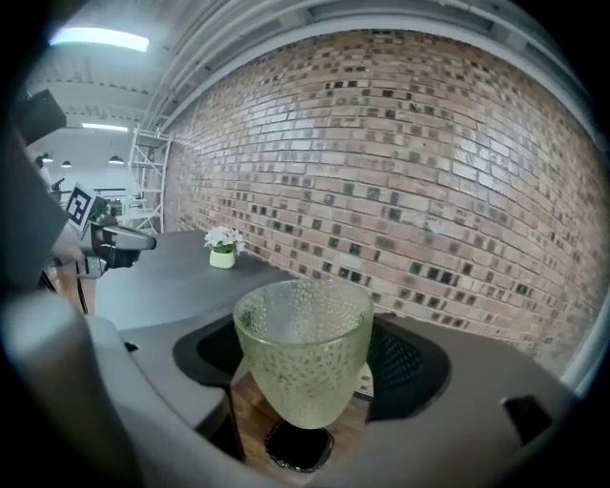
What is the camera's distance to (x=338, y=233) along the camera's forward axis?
0.616 meters

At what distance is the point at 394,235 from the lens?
0.515m

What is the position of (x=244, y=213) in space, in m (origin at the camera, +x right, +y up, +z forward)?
(-0.385, 0.172, 0.862)

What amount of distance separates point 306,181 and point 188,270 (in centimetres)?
69.8

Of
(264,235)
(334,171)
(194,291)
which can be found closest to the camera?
(194,291)

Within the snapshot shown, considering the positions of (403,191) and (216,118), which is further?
(216,118)

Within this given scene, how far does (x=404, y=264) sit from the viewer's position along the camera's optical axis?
507mm

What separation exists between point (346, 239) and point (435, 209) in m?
0.378

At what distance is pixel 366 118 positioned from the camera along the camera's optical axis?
48.2cm

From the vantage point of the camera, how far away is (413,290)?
0.498 metres

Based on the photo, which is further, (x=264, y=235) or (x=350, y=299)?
(x=264, y=235)

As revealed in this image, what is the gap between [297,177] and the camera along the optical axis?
0.665 meters

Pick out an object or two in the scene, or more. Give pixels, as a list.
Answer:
- pale green dimpled glass cup (304, 357)

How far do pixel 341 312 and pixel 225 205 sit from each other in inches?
42.76

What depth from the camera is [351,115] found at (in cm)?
50.7

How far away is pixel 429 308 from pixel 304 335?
0.687m

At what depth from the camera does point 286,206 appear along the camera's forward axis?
0.715 metres

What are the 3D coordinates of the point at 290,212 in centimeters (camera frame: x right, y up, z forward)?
(-7.6, 14.1, 71.1)
